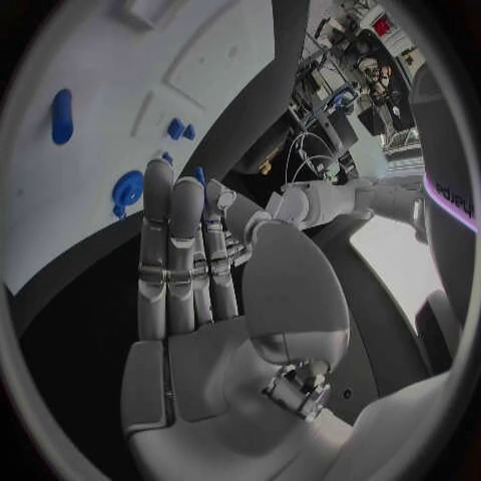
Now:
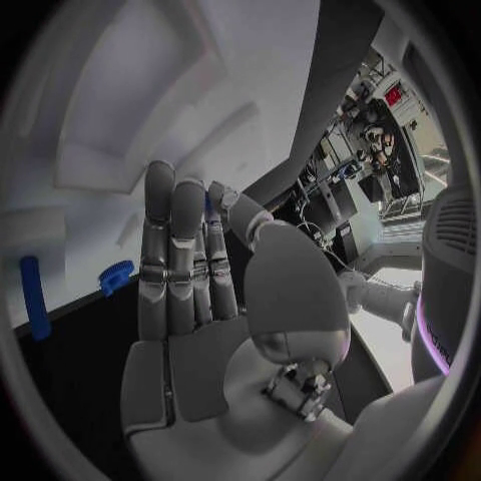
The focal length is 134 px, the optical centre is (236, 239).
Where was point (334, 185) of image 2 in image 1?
[332, 116]
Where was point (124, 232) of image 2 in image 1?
[139, 116]
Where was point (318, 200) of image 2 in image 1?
[316, 130]
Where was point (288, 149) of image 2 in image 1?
[271, 49]
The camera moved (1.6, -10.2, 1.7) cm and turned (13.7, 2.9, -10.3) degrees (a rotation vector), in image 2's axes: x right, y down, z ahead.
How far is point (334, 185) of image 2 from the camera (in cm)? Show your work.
Same point in image 1: (332, 116)
Lens distortion: too large to triangulate
Depth ~ 104.1 cm
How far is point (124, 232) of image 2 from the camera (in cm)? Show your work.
Same point in image 1: (139, 116)
Lens distortion: too large to triangulate
Depth ~ 11.1 cm
